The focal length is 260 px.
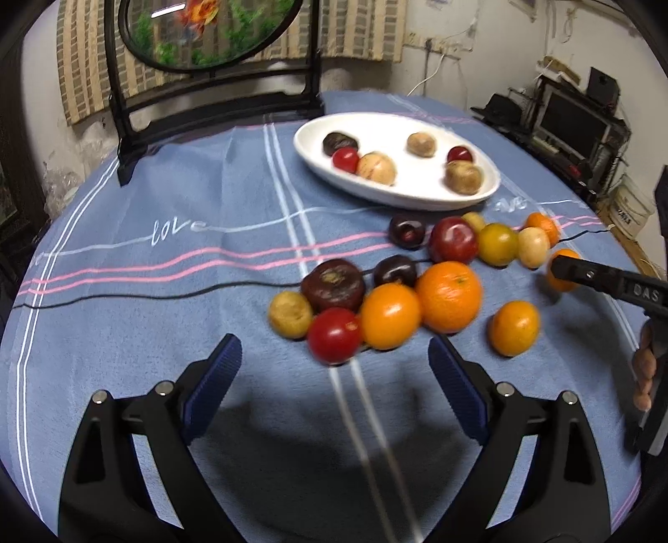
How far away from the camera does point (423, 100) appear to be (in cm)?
53.3

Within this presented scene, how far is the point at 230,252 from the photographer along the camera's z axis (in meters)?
0.190

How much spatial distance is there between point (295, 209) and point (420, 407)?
0.609ft

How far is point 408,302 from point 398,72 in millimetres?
1187

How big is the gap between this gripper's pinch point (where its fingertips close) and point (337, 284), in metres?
0.035

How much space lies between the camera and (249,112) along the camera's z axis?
362mm

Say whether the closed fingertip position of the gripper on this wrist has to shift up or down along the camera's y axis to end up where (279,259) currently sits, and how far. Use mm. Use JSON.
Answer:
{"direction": "up", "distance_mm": 39}

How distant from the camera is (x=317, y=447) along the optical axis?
0.353ft

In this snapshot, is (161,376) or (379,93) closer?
(161,376)

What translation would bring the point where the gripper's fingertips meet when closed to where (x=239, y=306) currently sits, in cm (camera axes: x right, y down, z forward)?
(-6.2, -0.7, 2.9)

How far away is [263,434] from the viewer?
0.110 metres

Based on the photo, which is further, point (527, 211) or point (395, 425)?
point (527, 211)

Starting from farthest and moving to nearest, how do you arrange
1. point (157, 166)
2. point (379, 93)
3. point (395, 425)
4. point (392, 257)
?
point (379, 93)
point (157, 166)
point (392, 257)
point (395, 425)

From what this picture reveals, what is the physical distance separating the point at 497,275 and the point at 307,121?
0.402 meters

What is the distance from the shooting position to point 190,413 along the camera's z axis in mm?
61

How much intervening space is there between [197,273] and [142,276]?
55mm

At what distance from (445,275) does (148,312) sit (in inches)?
8.03

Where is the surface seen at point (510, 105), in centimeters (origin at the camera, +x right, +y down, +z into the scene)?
(84.4, -76.0, 83.0)

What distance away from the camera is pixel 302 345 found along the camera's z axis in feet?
0.490

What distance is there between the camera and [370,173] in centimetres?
23.1

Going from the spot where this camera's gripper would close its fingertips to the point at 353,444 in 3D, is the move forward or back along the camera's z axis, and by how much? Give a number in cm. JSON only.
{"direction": "back", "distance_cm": 2.1}

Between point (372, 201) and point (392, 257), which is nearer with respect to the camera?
point (392, 257)

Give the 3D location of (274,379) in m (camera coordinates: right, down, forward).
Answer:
(-0.034, 0.065, 0.133)

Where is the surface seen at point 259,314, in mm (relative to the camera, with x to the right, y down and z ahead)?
(-48, 32, 157)

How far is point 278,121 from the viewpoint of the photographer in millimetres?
411

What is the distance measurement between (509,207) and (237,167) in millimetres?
331

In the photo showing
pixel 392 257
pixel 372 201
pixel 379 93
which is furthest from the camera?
pixel 379 93
